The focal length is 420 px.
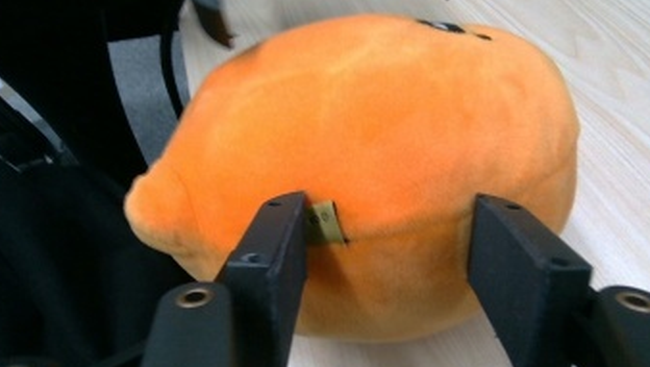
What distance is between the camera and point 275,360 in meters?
0.072

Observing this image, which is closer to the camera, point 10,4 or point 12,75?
point 10,4

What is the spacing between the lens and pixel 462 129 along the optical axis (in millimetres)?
113

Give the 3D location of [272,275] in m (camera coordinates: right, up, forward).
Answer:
(-0.009, -0.015, 0.069)

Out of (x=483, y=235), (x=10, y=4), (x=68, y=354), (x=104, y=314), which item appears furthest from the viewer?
(x=10, y=4)

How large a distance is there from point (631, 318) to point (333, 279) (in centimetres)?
6.7

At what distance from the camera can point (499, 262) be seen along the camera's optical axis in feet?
0.275

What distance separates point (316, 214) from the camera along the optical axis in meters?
0.101

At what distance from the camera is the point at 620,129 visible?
21.3 cm

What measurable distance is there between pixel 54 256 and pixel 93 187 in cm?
9.0

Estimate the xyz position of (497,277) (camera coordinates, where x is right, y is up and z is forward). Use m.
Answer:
(0.036, -0.020, 0.085)

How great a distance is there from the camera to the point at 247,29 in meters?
0.323

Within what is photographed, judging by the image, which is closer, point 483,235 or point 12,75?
point 483,235

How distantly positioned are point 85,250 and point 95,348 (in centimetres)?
7.0

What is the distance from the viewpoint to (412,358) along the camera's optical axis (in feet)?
0.543

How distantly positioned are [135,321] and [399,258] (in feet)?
0.644

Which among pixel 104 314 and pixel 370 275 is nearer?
pixel 370 275

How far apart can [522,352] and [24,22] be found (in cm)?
39.9

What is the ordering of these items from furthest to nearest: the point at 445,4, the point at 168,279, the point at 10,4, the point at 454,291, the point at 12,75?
the point at 12,75, the point at 10,4, the point at 445,4, the point at 168,279, the point at 454,291

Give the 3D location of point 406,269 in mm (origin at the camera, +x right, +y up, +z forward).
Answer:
(21, -22, 103)

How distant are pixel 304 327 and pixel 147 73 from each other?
145.6 centimetres

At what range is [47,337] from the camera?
0.225 metres

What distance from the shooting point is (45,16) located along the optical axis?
0.333 meters
